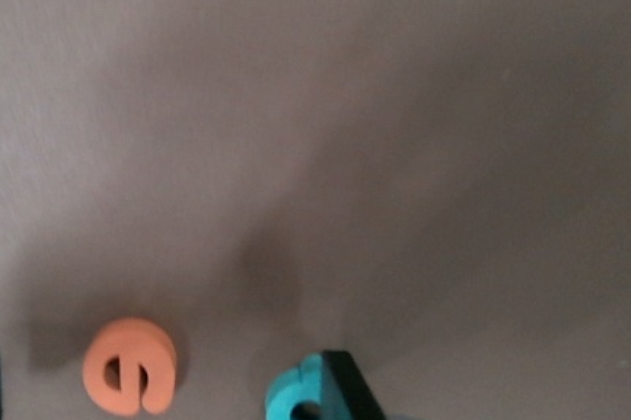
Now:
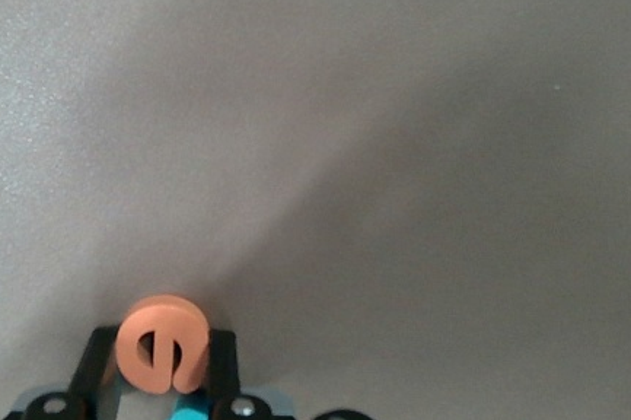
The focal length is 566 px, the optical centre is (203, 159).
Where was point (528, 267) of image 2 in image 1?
[498, 255]
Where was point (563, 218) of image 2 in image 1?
[528, 203]
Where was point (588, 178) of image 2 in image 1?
[548, 161]
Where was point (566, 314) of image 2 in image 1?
[543, 297]
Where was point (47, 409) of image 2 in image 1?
on the gripper
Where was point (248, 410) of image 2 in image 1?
on the gripper
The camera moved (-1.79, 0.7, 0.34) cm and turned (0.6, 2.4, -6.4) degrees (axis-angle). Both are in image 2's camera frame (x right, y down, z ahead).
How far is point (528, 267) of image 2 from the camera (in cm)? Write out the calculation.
In image 1: (498, 255)
Lens distortion: small
Without the rotation = (498, 255) rotated by (-0.6, -2.4, 6.4) degrees = (457, 290)
Parallax in x = 457 - 528 = -71 px
Pixels from centre = 457 - 203 = 254 px
Depth = (focal length × move right - pixels from centre × move ahead) / parallax = (566 × (-1.79) - 254 × 0.34) / (-71) = (-1013.14 - 86.36) / (-71) = -1099.5 / (-71) = 15.5 cm
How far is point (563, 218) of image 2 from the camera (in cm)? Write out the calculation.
In image 1: (528, 203)
Lens distortion: small
Without the rotation = (528, 203) rotated by (-0.6, -2.4, 6.4) degrees = (491, 242)
Parallax in x = 491 - 563 = -72 px
Pixels from centre = 491 - 203 = 288 px
Depth = (focal length × move right - pixels from centre × move ahead) / parallax = (566 × (-1.79) - 288 × 0.34) / (-72) = (-1013.14 - 97.92) / (-72) = -1111.06 / (-72) = 15.4 cm
